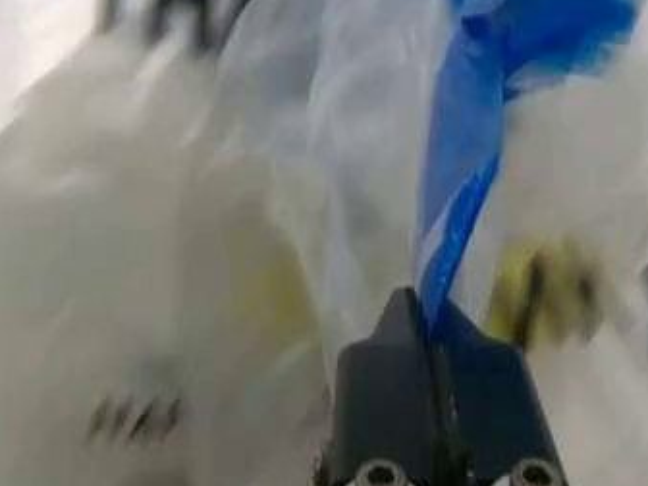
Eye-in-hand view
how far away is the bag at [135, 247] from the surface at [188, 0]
Around 83 mm.
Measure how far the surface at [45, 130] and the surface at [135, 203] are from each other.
Around 42 mm.
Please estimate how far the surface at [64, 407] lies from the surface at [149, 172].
Around 96 mm.
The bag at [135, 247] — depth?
Around 287 mm.
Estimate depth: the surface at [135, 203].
Around 284 mm.
